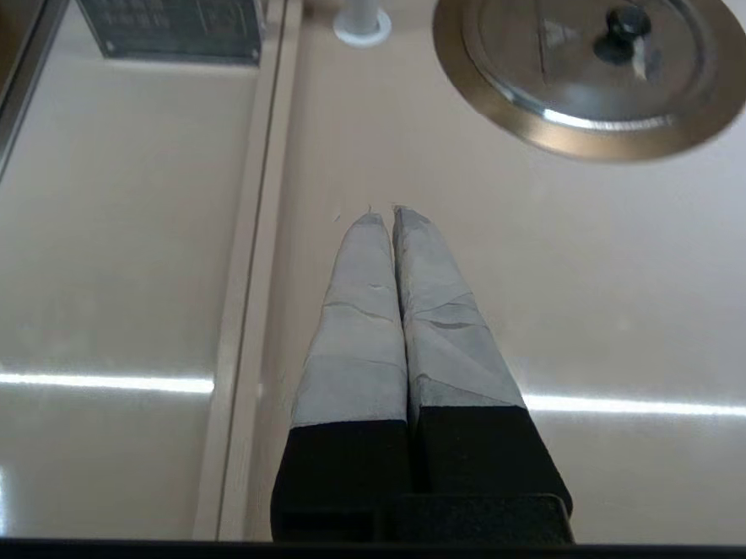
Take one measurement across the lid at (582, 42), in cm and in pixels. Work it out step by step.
Physical size ≈ 24.2 cm
Opposite edges: (464, 42), (714, 42)
Size in the image = 714 - 464 = 250 px
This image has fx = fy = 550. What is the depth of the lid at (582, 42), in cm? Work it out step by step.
Distance = focal length · physical size / size in the image = 550 · 24.2 / 250 = 53.2 cm
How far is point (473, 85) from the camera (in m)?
0.516
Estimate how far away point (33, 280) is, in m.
0.429
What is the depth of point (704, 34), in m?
0.535
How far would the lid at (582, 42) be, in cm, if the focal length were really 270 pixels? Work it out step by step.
Distance = focal length · physical size / size in the image = 270 · 24.2 / 250 = 26.1 cm
